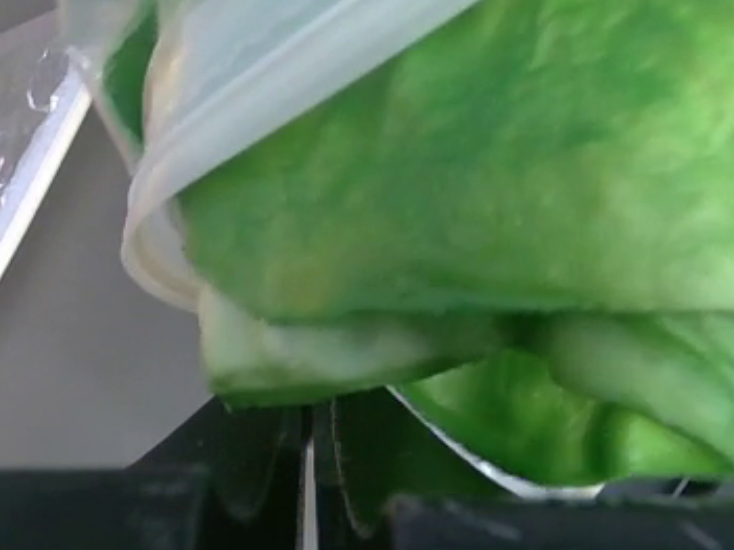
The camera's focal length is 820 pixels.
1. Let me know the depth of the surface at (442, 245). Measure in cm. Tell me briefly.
It's about 7.4 centimetres away.
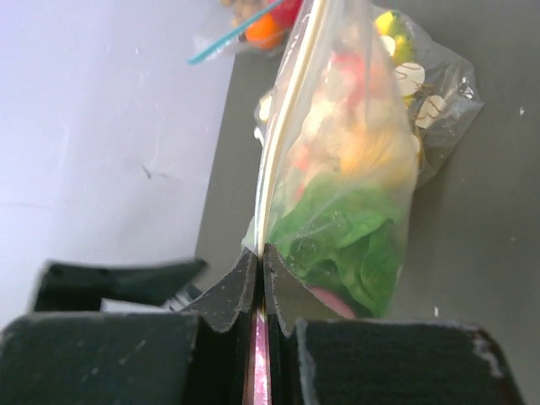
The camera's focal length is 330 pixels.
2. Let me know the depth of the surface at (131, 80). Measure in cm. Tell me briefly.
It's about 70.8 centimetres away.
